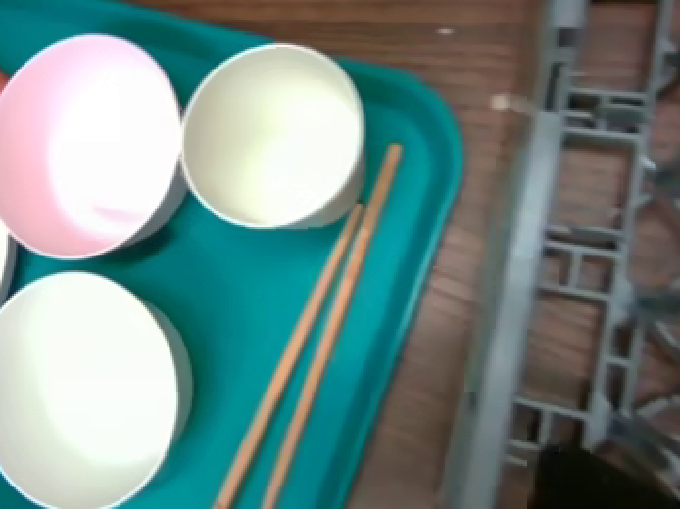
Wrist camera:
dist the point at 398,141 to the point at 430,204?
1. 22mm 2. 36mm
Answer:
2. 36mm
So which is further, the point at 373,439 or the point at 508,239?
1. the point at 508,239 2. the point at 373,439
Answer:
2. the point at 373,439
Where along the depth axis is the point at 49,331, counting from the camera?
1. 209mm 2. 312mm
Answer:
2. 312mm
